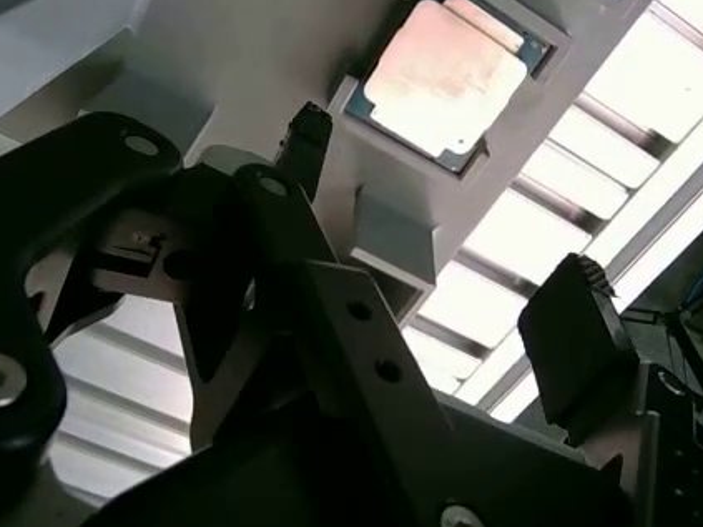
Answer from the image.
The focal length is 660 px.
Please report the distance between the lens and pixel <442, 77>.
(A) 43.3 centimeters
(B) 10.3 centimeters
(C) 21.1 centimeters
(C)

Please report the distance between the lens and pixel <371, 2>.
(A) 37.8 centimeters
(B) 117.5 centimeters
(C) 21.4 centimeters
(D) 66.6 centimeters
(C)

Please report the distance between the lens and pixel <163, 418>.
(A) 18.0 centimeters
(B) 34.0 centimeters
(B)

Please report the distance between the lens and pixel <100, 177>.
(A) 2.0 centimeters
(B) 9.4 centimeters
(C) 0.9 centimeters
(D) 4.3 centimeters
(B)

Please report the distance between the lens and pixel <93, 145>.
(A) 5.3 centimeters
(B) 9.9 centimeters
(B)

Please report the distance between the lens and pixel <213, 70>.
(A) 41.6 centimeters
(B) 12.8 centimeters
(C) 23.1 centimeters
(C)

